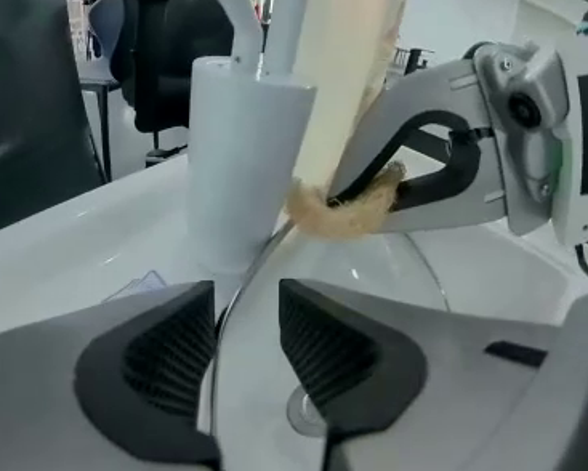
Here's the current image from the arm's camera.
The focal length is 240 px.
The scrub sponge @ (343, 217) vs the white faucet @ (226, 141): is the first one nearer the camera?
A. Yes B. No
B.
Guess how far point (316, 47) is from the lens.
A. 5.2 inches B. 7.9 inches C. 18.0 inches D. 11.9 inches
A.
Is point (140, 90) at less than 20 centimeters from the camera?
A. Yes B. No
B.
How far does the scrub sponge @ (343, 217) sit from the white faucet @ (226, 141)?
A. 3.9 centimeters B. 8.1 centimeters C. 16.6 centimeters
B.
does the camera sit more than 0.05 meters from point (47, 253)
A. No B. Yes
B.
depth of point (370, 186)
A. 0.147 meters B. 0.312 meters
A.
